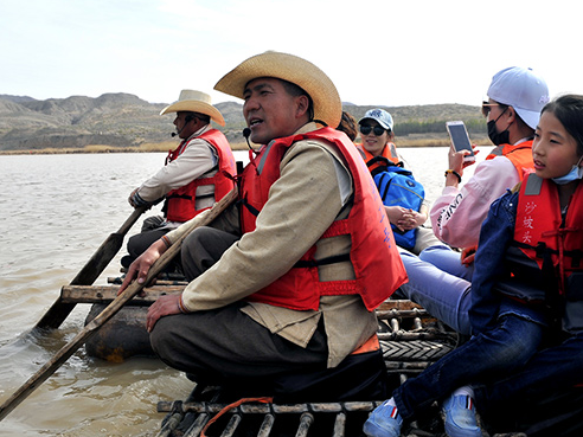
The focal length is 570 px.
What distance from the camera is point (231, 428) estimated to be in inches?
104

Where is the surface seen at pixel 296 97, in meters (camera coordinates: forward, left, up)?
(2.90, -0.03, 0.62)

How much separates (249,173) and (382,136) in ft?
8.43

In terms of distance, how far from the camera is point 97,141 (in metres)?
66.4

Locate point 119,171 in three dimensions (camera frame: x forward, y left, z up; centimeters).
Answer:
(3247, 958, 269)

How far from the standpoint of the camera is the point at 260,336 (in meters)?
2.72

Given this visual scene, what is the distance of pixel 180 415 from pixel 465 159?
225 cm

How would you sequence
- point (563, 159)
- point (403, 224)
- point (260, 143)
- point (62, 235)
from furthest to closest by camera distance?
point (62, 235) → point (403, 224) → point (260, 143) → point (563, 159)

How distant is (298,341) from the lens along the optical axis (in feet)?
8.77

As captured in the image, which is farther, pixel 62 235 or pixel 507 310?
pixel 62 235

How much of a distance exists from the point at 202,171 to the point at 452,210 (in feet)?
10.5

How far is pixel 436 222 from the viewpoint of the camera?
10.5 ft

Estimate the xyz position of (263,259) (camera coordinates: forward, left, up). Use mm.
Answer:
(2537, 119, -180)

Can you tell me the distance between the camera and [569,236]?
244 centimetres

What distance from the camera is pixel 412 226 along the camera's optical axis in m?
4.82

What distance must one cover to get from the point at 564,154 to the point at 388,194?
278 cm

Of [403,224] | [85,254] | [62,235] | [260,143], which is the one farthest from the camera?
[62,235]

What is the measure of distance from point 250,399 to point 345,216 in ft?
3.25

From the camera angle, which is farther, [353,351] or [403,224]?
[403,224]

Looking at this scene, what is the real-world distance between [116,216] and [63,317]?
9.19 m

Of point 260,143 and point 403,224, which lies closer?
point 260,143

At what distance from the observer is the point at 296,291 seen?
269 cm

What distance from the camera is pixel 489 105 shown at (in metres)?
3.30
